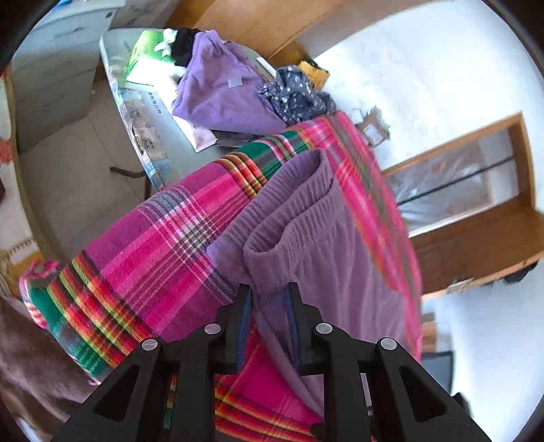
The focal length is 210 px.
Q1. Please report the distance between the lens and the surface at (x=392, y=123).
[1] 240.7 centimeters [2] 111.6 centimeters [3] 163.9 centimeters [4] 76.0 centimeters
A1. [2]

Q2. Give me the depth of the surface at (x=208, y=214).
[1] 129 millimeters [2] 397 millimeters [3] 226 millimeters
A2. [1]

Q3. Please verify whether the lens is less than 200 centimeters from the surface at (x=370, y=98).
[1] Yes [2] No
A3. [1]

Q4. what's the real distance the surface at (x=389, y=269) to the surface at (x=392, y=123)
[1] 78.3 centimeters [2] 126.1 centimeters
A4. [2]

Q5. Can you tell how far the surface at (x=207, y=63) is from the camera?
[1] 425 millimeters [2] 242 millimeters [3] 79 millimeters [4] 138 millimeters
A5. [2]

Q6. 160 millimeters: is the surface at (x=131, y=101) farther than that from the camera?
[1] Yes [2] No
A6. [1]

